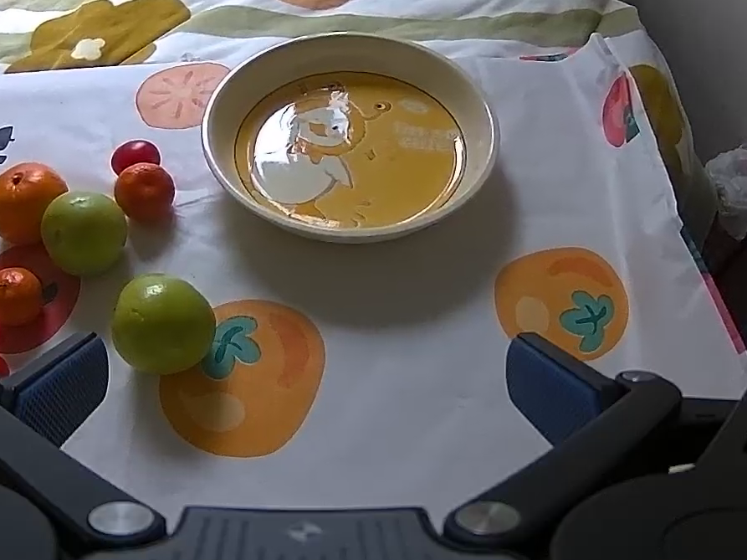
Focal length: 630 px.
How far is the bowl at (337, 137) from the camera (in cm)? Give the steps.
Real size ≈ 20.0 cm
Edge pixels: (202, 137), (498, 137)
Size in pixels = 498 − 202 = 296 px
Distance = focal length × real size ÷ size in pixels = 630 × 20.0 ÷ 296 = 42.6 cm
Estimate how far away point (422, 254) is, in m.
0.39
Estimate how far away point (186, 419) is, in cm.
32.1
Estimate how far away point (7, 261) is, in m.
0.39
